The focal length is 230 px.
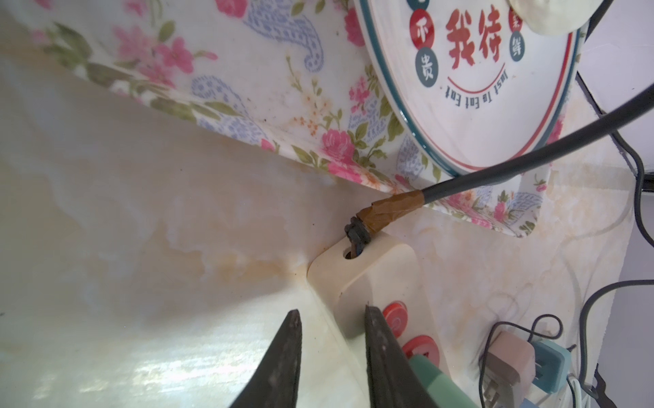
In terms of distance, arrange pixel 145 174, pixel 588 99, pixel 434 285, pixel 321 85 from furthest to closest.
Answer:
1. pixel 588 99
2. pixel 434 285
3. pixel 321 85
4. pixel 145 174

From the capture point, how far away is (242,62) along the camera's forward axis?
8.4 cm

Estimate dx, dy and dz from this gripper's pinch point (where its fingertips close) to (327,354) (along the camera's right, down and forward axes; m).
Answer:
(-0.001, 0.031, 0.031)

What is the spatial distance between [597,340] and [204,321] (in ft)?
2.263

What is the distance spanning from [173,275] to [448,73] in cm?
16.5

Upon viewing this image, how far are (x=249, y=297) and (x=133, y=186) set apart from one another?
0.196ft

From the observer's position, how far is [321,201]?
0.366 ft

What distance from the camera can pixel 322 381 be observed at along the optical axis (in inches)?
4.98

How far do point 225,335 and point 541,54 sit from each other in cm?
26.4

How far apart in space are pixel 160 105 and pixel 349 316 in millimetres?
94

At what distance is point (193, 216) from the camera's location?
86mm

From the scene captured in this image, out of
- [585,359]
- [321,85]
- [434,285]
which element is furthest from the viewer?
[585,359]

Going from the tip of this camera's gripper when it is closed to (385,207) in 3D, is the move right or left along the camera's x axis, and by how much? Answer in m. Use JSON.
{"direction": "right", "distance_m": 0.027}

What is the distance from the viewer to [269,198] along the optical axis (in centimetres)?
9.9

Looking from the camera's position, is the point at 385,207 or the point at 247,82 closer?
the point at 247,82

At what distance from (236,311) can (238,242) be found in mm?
29

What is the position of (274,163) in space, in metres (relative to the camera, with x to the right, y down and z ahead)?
(-0.023, -0.013, 0.098)

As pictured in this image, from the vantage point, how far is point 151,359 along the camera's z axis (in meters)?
0.086

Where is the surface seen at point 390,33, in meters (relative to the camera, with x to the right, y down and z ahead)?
(0.026, -0.065, 0.097)

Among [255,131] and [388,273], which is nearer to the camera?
[255,131]

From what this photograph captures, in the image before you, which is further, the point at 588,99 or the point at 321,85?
the point at 588,99

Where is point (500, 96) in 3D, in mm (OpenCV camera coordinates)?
(121, -67, 161)

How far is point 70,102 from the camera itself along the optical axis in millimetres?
67

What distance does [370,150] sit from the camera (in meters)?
0.119

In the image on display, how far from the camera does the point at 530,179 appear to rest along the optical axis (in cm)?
20.3

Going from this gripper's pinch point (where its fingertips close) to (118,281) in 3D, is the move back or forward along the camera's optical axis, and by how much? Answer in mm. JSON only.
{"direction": "back", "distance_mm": 17}

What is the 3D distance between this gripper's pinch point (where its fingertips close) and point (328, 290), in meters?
0.014
